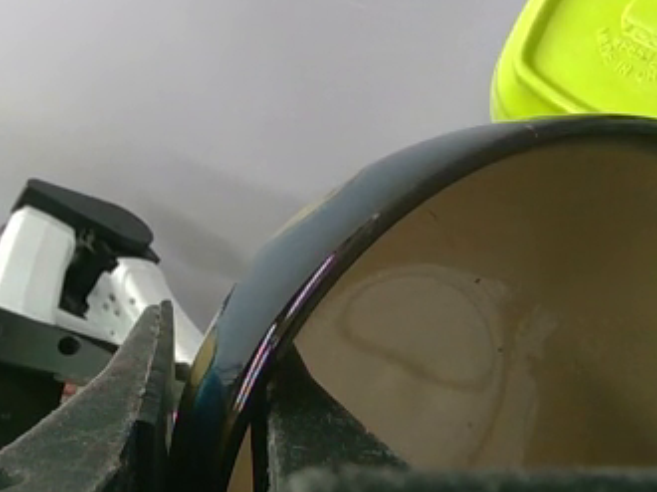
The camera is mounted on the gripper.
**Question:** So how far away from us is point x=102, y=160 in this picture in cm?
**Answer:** 75.2cm.

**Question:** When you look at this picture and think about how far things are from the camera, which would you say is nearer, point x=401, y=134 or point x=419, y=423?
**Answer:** Point x=419, y=423.

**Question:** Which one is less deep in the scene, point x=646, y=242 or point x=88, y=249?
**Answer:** Point x=646, y=242.

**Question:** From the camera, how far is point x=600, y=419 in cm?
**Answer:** 16.8cm.

